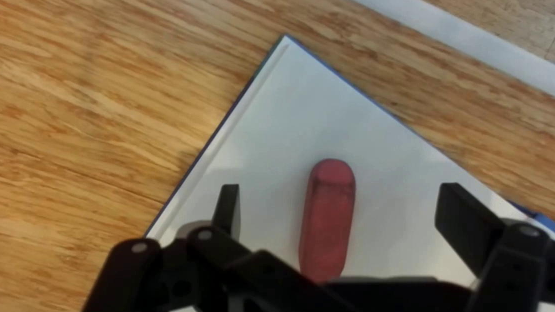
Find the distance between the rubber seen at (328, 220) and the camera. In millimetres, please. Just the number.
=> 165
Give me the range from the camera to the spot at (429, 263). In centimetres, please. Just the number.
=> 20.4
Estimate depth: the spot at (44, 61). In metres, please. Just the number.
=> 0.182
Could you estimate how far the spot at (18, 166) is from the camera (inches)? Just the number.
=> 7.5
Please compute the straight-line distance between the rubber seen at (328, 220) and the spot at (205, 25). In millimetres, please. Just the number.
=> 113
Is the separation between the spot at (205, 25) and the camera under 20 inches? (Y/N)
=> Y
